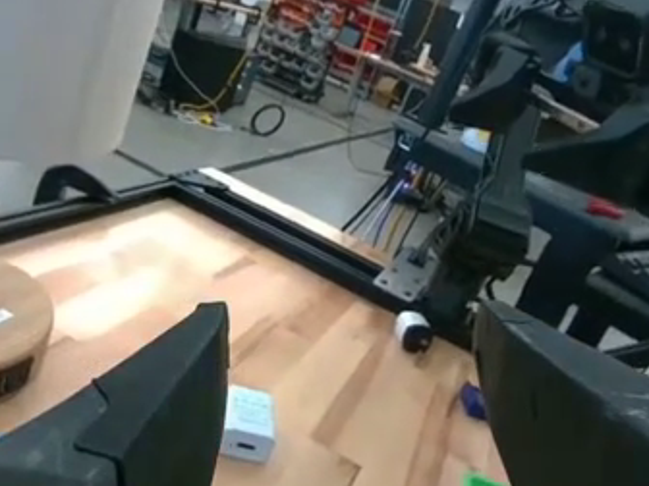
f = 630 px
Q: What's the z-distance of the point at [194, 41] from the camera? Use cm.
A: 446.9 centimetres
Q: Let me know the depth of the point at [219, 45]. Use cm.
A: 451.6 centimetres
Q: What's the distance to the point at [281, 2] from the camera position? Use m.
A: 5.173 metres
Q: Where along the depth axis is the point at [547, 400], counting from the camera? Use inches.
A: 3.3 inches
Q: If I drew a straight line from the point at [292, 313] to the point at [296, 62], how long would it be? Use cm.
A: 500.6 centimetres
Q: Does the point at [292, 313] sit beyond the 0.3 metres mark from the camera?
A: yes
